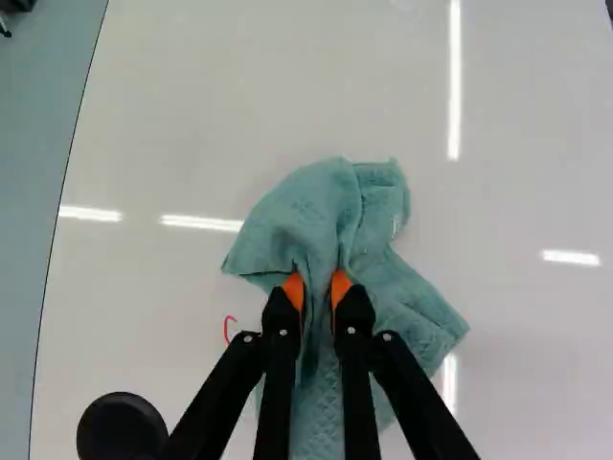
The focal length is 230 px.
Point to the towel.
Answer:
(321, 216)

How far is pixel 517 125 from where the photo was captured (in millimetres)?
229

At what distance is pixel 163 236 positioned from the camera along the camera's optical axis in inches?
8.70

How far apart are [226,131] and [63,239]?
194 mm

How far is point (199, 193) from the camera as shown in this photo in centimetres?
22.6

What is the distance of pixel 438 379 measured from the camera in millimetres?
201

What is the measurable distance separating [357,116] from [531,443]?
1.126 ft

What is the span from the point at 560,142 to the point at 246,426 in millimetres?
410

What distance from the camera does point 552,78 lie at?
0.772 ft

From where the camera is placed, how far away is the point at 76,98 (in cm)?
26.0

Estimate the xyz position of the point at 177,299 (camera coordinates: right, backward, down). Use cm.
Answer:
(-12.8, -21.3, 5.6)

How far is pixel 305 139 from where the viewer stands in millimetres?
231

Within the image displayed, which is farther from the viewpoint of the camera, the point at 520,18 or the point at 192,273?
the point at 520,18

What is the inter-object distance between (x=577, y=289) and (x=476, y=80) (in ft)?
0.75

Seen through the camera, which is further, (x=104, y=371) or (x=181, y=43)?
(x=181, y=43)

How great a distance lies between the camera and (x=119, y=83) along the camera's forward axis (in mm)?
242

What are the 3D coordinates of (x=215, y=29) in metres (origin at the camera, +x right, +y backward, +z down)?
(-0.110, -0.249, -0.233)
